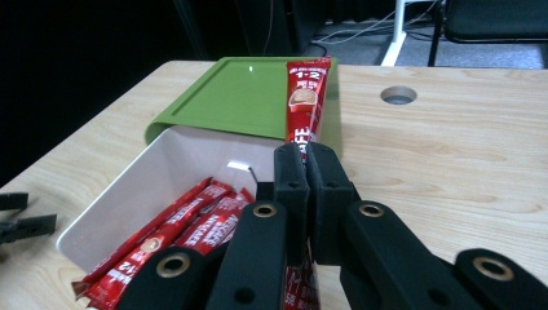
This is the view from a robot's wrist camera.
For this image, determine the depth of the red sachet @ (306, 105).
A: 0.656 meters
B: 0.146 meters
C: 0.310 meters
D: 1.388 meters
B: 0.146 meters
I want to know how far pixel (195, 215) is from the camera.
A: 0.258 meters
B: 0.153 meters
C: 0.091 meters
A: 0.258 meters
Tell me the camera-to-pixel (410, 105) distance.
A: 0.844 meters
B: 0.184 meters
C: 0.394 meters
C: 0.394 meters
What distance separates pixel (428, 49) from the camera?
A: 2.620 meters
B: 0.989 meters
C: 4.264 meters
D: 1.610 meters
D: 1.610 meters
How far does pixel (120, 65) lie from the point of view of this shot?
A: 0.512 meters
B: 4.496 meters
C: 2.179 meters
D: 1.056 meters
D: 1.056 meters
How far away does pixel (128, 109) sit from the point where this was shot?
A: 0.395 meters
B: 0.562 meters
B: 0.562 meters
